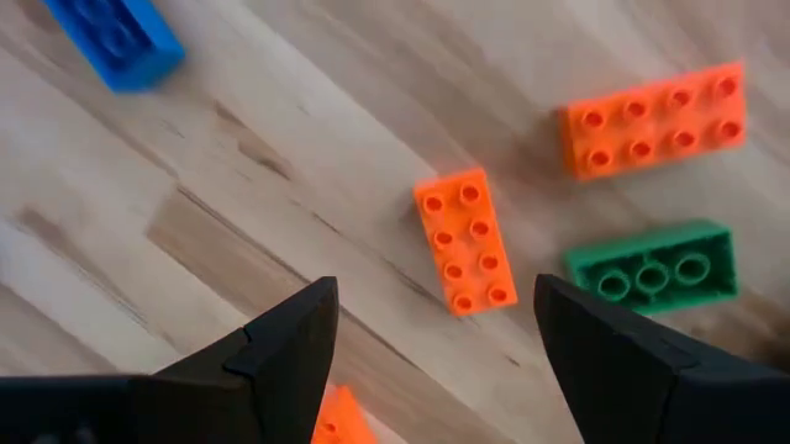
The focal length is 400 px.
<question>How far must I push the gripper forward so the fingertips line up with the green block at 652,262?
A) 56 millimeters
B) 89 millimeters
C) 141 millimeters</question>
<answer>A</answer>
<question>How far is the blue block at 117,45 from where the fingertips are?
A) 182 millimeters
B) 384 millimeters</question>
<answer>A</answer>
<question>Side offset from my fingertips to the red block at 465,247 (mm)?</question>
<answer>right: 17 millimeters</answer>
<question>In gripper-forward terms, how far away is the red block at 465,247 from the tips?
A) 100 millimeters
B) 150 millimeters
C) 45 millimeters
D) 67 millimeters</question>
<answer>D</answer>
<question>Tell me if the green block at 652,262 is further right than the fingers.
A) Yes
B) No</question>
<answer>A</answer>
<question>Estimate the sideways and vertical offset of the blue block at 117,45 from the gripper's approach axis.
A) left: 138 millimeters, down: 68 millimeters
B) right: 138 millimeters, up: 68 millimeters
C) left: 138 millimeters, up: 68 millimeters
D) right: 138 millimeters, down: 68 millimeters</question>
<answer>C</answer>
